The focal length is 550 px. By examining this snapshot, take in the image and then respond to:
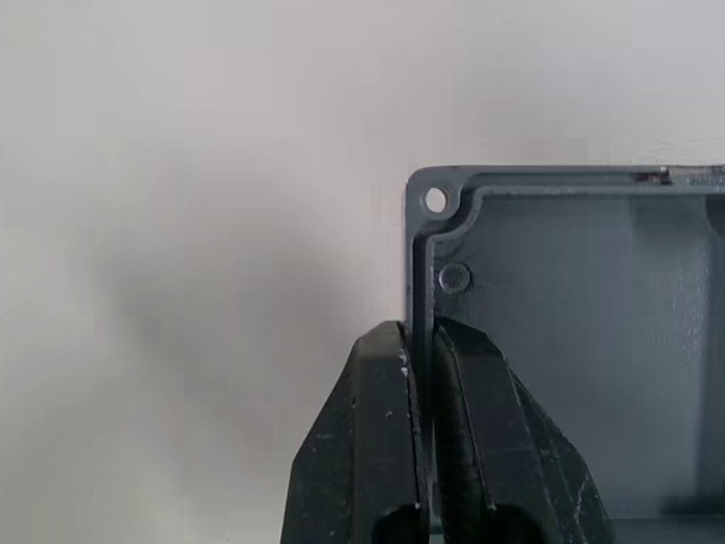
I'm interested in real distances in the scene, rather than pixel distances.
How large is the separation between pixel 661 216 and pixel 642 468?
0.156 ft

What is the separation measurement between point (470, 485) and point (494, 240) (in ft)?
0.172

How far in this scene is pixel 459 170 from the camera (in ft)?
0.278

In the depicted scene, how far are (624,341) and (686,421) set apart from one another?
19mm

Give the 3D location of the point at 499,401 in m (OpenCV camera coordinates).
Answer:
(0.017, 0.016, 0.067)

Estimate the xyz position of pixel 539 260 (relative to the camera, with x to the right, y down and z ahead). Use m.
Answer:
(0.032, -0.002, 0.101)

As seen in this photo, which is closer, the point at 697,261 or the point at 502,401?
the point at 502,401

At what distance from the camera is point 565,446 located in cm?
6.4

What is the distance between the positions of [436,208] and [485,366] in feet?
0.086

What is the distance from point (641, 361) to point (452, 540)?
0.057 m

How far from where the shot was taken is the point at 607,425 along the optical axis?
0.336 feet

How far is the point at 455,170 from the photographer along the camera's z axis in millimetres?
85

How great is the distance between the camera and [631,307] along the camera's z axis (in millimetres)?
102

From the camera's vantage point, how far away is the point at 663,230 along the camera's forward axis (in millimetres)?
102

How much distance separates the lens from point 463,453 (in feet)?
0.205

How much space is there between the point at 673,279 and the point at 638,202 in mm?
16

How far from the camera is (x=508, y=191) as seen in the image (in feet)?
0.283

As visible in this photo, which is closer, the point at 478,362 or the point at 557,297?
the point at 478,362

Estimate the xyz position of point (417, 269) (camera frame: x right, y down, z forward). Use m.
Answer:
(0.008, 0.000, 0.086)

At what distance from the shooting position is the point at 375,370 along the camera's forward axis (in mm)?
75
